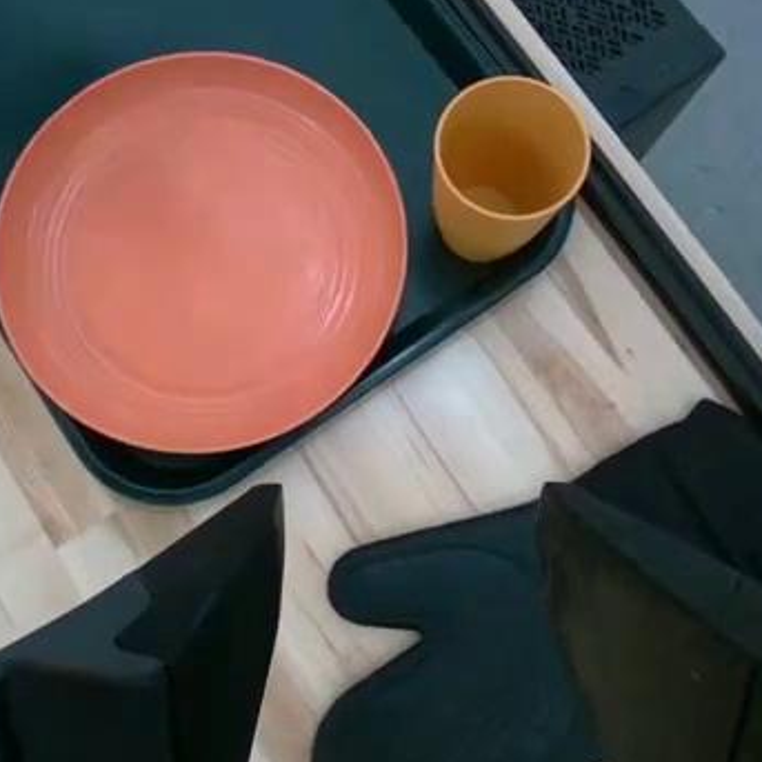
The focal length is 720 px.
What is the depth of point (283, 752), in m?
0.421
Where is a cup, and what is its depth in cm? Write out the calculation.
Location: (509, 134)
Opposite edges: (512, 76), (512, 252)
Size in the image = 252 - 76 = 176 px
Physical size: about 9.2 cm
Distance = focal length * physical size / size in the image = 720 * 9.2 / 176 = 37.6 cm
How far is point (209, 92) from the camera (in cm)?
46.5
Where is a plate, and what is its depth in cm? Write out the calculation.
Location: (198, 263)
Opposite edges: (198, 54), (198, 452)
Size in the image = 452 - 54 = 398 px
Physical size: about 25.2 cm
Distance = focal length * physical size / size in the image = 720 * 25.2 / 398 = 45.6 cm
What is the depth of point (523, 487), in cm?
44.8
